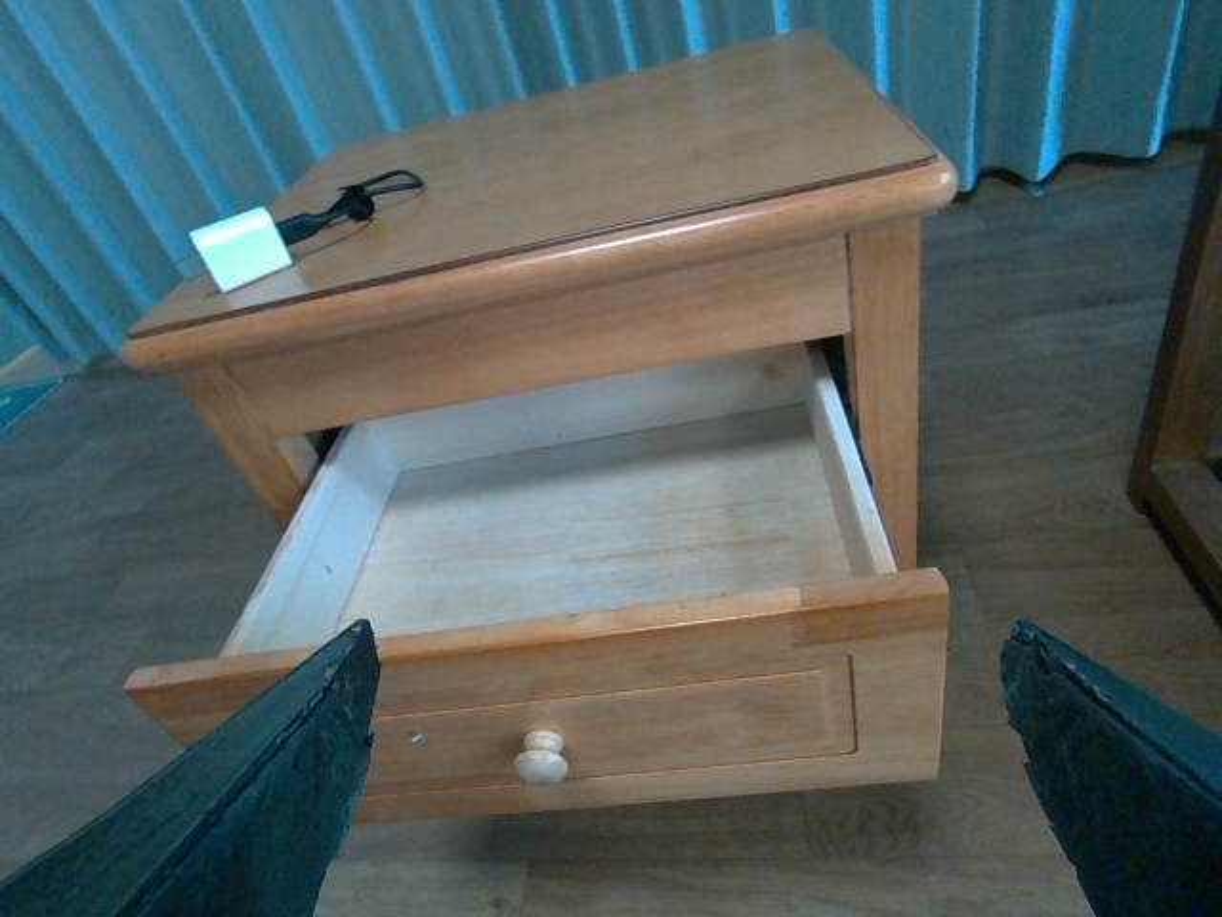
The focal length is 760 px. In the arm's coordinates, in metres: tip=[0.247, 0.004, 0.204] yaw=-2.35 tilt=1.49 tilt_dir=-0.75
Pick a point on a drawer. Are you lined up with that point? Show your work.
Drawer: pixel (638, 568)
Spot straight below the gripper: below the image
Error right in the image ≈ -0.060 m
Error up in the image ≈ 0.288 m
Image right, in the arm's axes = (cos(yaw), sin(yaw)) = (cos(-2.35), sin(-2.35)) = (-0.703, -0.711)
Image up, in the arm's axes = (-sin(yaw), cos(yaw)) = (0.711, -0.703)
Move = error right * image right + error up * image up = -0.060 * (-0.703, -0.711) + 0.288 * (0.711, -0.703) = (0.247, -0.160) m
Target = tip + move = (0.247, 0.004) + (0.247, -0.160) = (0.494, -0.156) m
Distance to move = sqrt(0.247^2 + (-0.160)^2) = 0.294 m
Lined up (within 0.02 m)? 0.294 >= 0.02, so no
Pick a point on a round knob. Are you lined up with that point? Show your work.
Round knob: pixel (541, 765)
Spot straight below the gripper: below the image
Error right in the image ≈ -0.100 m
Error up in the image ≈ 0.136 m
Image right, in the arm's axes = (cos(yaw), sin(yaw)) = (cos(-2.35), sin(-2.35)) = (-0.703, -0.711)
Image up, in the arm's axes = (-sin(yaw), cos(yaw)) = (0.711, -0.703)
Move = error right * image right + error up * image up = -0.100 * (-0.703, -0.711) + 0.136 * (0.711, -0.703) = (0.167, -0.025) m
Target = tip + move = (0.247, 0.004) + (0.167, -0.025) = (0.414, -0.021) m
Distance to move = sqrt(0.167^2 + (-0.025)^2) = 0.169 m
Lined up (within 0.02 m)? 0.169 >= 0.02, so no
